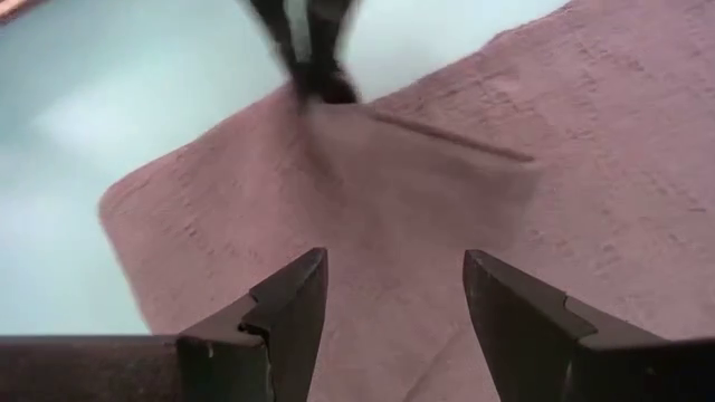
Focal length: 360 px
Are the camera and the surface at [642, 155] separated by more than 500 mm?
No
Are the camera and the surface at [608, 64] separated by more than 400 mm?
No
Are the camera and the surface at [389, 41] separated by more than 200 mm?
Yes
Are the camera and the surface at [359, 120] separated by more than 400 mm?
No
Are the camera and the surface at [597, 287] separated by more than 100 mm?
Yes
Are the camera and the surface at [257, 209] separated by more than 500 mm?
No
